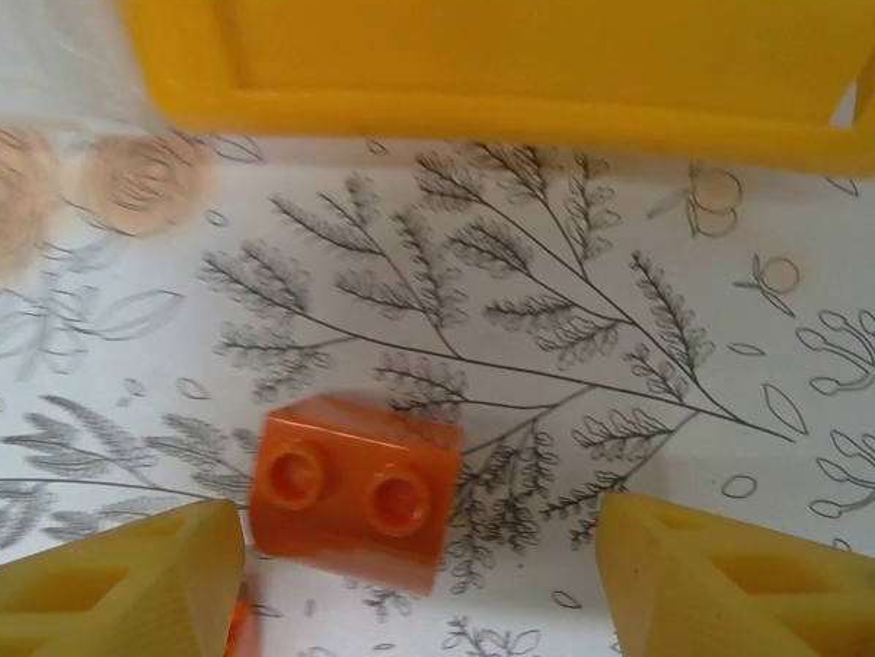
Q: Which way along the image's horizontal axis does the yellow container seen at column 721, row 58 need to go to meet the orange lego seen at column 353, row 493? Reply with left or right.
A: Left.
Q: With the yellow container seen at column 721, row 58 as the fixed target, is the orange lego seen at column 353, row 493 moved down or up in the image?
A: Up.
